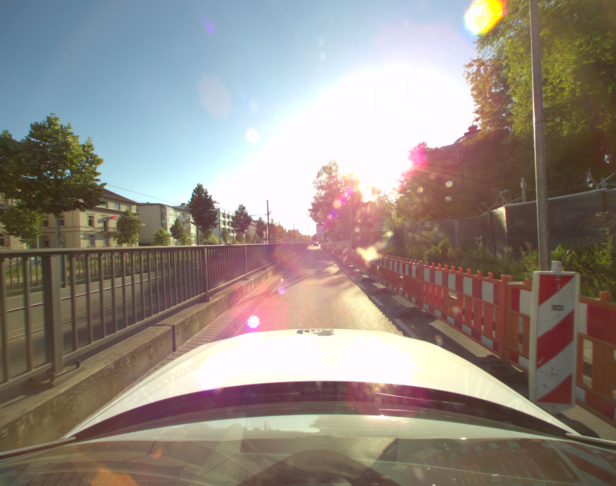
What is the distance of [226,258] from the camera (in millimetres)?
5409

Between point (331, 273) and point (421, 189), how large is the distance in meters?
30.3

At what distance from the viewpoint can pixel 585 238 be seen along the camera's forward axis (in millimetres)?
4580

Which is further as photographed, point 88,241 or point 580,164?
point 88,241

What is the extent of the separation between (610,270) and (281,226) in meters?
55.9

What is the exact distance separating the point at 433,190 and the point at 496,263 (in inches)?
1330

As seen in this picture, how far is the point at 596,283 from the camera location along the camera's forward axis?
421cm

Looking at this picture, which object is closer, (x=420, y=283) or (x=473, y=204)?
(x=420, y=283)

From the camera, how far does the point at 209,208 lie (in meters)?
18.7

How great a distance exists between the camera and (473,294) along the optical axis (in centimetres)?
311

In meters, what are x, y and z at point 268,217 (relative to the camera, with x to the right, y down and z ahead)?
(-8.35, -4.63, 44.18)

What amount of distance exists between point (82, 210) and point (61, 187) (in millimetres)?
978

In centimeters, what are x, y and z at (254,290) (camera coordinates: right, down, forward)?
(-170, 143, 679)

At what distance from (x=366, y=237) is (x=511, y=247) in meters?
21.1

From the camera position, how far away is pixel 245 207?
28079 mm

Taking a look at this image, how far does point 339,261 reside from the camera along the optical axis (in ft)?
58.2

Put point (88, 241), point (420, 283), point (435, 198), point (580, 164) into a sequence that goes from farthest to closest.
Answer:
point (88, 241) > point (435, 198) > point (580, 164) > point (420, 283)

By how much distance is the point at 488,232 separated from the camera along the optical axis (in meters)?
10.3

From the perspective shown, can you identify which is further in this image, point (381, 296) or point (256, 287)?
point (256, 287)

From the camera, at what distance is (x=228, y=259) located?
5.53m

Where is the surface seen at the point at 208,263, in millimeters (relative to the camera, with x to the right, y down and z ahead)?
(-2019, 414, 4486)

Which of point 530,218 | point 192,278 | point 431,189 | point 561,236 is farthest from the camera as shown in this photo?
point 431,189

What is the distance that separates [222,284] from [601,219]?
8551mm
